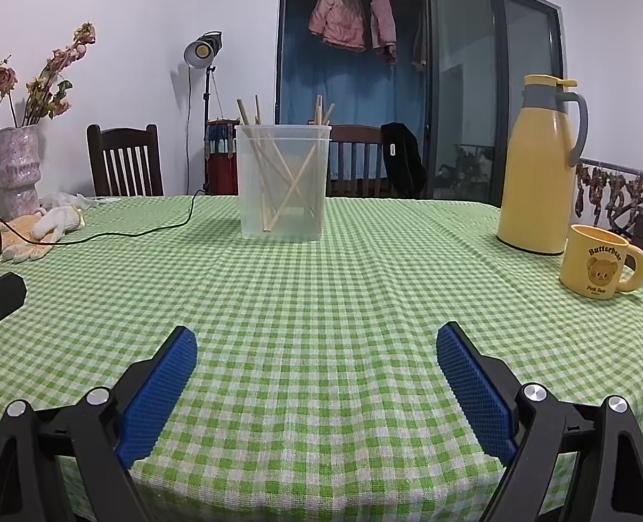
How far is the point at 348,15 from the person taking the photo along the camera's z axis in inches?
88.99

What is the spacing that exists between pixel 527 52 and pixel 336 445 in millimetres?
2929

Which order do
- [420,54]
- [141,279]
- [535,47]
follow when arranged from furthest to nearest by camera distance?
[420,54] > [535,47] > [141,279]

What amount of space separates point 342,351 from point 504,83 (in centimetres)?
259.1

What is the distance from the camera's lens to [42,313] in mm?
244

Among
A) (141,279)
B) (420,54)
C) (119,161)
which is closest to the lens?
(141,279)

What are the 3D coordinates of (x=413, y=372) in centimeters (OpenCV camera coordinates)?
(6.6, 8.1, 22.1)

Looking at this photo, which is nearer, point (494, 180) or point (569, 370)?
point (569, 370)

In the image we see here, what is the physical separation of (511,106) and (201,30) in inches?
91.25

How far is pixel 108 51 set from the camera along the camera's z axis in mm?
904

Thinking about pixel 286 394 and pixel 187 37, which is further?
pixel 187 37

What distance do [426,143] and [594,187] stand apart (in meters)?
1.237

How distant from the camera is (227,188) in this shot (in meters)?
1.841

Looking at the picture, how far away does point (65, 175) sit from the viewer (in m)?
0.835

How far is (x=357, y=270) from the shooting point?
1.316 feet

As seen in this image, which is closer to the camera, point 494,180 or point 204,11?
point 204,11

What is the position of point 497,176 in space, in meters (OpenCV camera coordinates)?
(1.380, -0.641, 2.244)

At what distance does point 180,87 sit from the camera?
165.0 centimetres

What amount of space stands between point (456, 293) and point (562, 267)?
18.4 cm

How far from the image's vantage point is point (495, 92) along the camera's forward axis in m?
2.000

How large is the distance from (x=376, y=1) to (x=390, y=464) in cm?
300.2

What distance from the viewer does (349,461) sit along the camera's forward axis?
15.1 centimetres

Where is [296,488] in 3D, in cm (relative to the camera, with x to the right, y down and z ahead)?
(-1.2, 11.3, 13.3)
